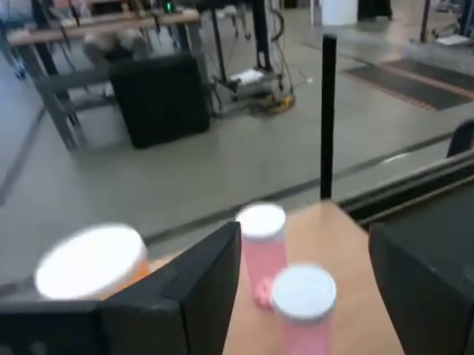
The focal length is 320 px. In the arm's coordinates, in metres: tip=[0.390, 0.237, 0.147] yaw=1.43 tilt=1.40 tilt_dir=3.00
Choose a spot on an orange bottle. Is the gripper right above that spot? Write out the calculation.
Orange bottle: at (92, 260)
Spot straight below the gripper: (303, 302)
Gap right in the picture ≈ -0.094 m
Gap up in the picture ≈ 0.021 m
Picture right, in the arm's axes = (cos(yaw), sin(yaw)) = (cos(1.43), sin(1.43)) = (0.140, 0.990)
Picture up, in the arm's axes = (-sin(yaw), cos(yaw)) = (-0.990, 0.140)
Move = gap right · picture right + gap up · picture up = -0.094 · (0.140, 0.990) + 0.021 · (-0.990, 0.140) = (-0.034, -0.090) m
Goal = tip + move = (0.390, 0.237) + (-0.034, -0.090) = (0.356, 0.147) m
Length of the move = √((-0.034)² + (-0.090)²) = 0.096 m
Lined up (within 0.02 m)? 0.096 ≥ 0.02, so no
